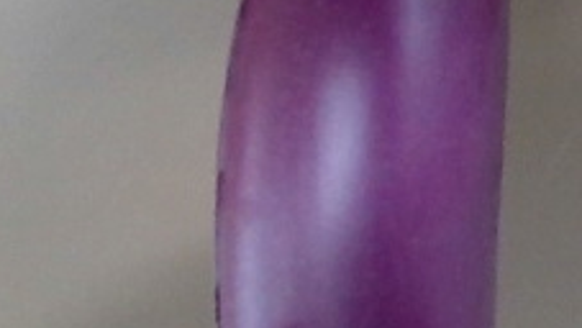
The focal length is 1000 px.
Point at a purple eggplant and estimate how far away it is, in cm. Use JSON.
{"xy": [365, 75], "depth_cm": 11.5}
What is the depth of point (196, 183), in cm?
23.8
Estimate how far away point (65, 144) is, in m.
0.232
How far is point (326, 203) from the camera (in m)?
0.117
